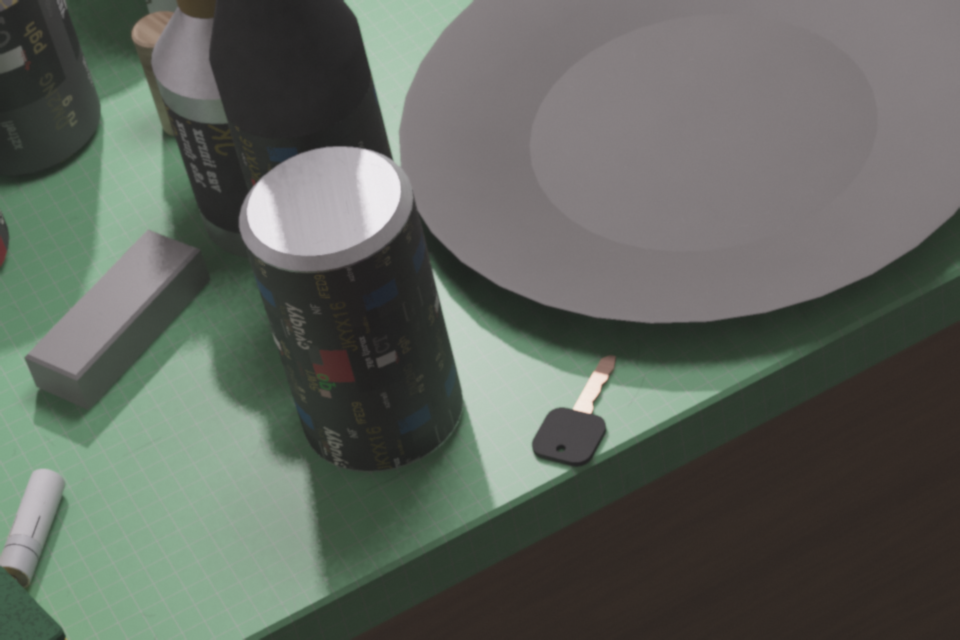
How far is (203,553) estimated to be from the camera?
40.90 inches

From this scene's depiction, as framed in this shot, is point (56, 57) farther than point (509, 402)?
Yes

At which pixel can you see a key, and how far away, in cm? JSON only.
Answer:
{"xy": [575, 424], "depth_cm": 105.0}

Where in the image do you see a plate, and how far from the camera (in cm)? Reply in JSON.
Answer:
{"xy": [685, 147], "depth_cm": 114.9}

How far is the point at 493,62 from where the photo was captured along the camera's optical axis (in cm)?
119.5

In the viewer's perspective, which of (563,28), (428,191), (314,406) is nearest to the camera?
(314,406)

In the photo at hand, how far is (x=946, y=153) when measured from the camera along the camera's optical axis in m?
1.10

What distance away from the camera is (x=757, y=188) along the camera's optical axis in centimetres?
112.4

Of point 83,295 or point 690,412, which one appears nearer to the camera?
point 690,412

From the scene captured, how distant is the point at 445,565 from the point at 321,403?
0.08 metres

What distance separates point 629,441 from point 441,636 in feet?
3.82

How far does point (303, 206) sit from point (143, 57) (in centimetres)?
22.6

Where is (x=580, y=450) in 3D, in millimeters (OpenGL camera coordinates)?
(39, -51, -1040)

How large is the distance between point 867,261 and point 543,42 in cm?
21.5

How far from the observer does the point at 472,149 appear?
1159 millimetres

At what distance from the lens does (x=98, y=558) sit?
41.17 inches

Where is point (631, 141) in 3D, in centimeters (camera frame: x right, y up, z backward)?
(6.6, 7.8, -115.7)

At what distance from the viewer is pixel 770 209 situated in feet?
3.65

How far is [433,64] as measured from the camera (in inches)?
46.88
